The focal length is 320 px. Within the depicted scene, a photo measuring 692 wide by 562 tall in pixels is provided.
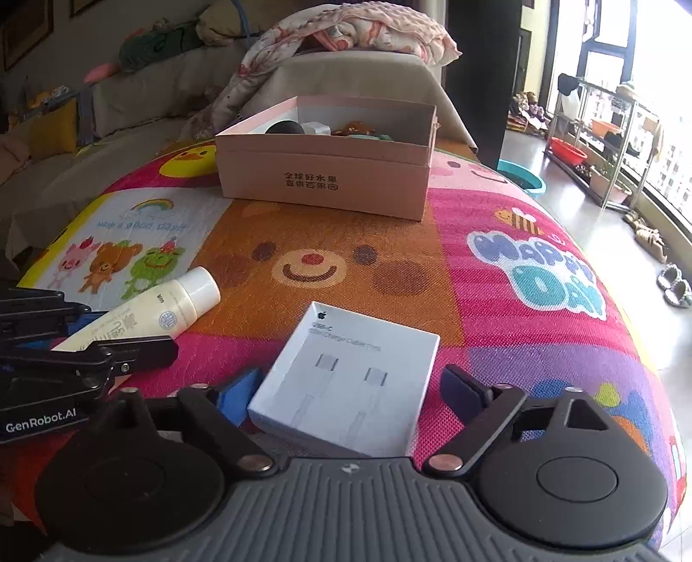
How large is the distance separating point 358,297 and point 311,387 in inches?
3.86

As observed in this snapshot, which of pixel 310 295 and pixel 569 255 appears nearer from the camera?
pixel 310 295

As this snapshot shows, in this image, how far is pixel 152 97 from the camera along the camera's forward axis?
37.68 inches

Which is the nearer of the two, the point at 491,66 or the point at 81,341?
the point at 81,341

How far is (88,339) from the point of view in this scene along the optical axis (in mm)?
129

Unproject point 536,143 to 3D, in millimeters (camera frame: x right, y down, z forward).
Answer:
(1704, -1365, 2377)

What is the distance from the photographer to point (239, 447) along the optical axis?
2.32 inches

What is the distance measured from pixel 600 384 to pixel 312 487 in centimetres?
19.5

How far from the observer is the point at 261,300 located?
20.6cm

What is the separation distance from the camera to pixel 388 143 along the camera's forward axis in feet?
0.77

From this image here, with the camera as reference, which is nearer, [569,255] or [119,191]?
[569,255]

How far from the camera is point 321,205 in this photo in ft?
0.94

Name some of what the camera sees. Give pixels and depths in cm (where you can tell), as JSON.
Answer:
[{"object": "white cable box", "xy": [346, 381]}, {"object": "open pink cardboard box", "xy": [325, 182], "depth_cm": 26.9}, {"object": "metal rack", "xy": [606, 130], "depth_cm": 144.0}]

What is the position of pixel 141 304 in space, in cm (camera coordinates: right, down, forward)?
(-12.1, 0.7, 15.9)

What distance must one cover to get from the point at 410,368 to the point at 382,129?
37.4 centimetres

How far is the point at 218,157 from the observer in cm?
27.7

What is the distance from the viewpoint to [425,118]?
14.72 inches

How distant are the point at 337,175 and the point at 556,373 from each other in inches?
8.81
